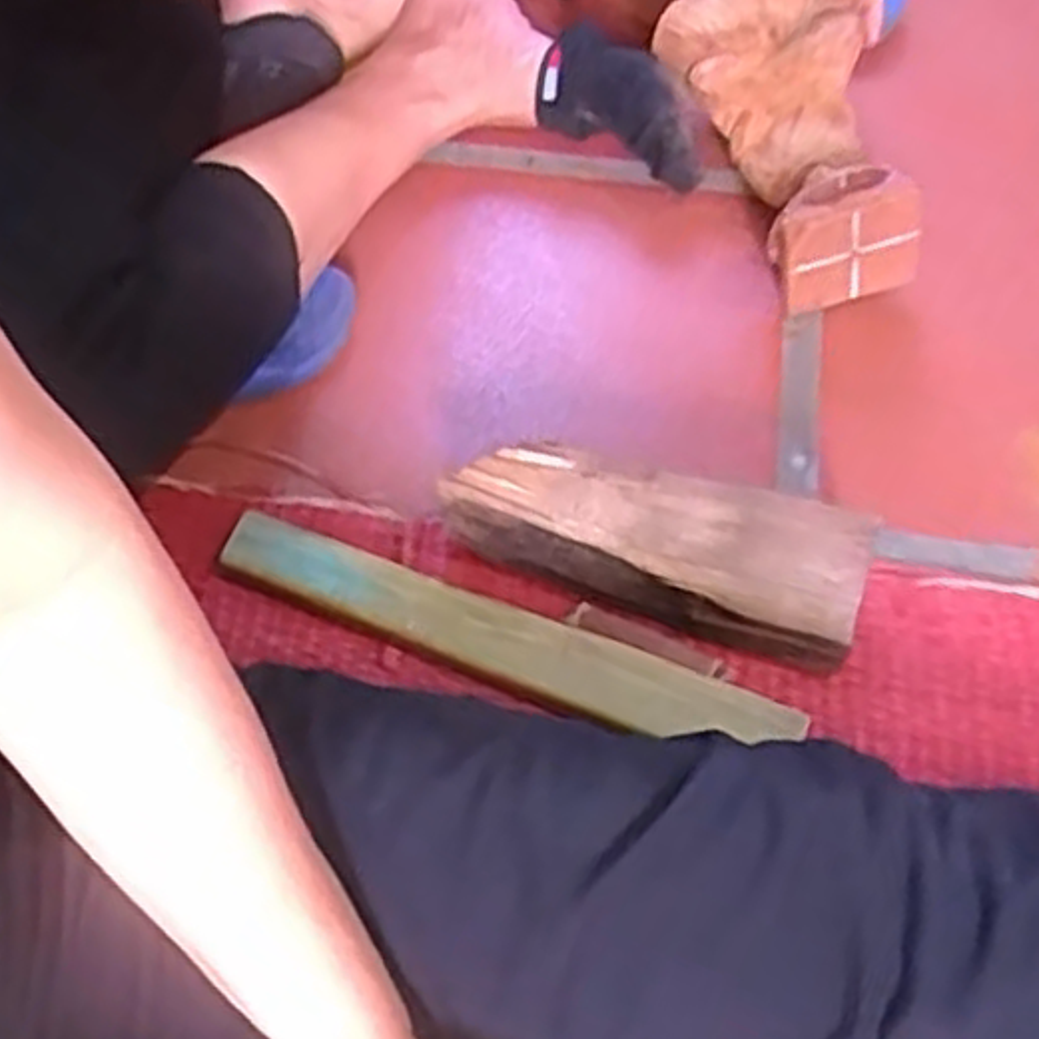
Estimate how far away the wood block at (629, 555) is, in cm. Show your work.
Edges: (441, 482), (865, 594)
Actual span ≈ 20.9 cm
Span in the image = √((865 − 441)² + (594 − 482)²) = 439 px
Focal length ≈ 1230 px
Distance = focal length × actual span ÷ span in the image = 1230 × 20.9 ÷ 439 = 58.6 cm
